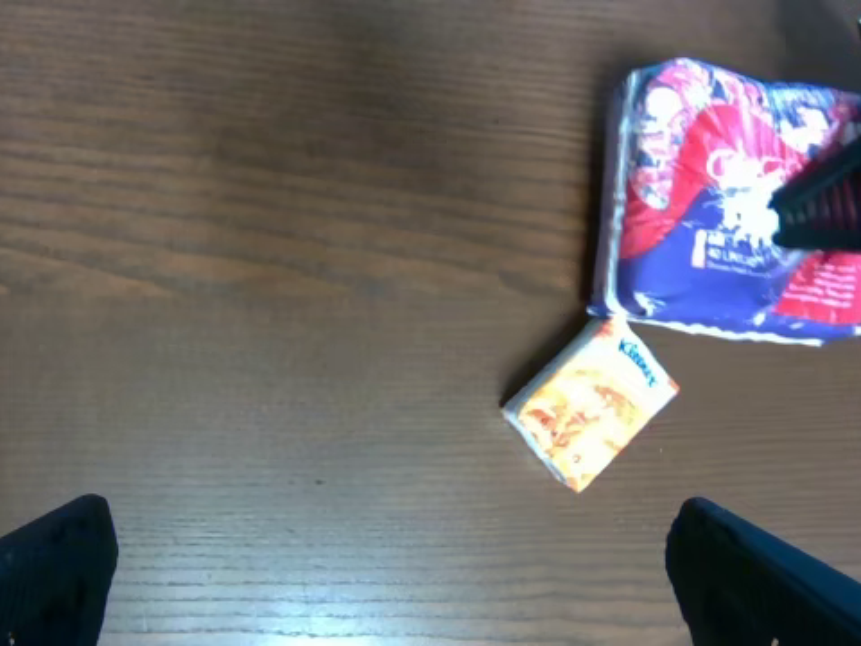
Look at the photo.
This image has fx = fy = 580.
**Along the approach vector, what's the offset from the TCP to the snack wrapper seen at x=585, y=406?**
about 0.167 m

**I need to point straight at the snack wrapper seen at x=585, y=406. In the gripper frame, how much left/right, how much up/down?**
right by 0.096 m / down by 0.088 m

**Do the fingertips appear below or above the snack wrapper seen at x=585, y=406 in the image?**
below

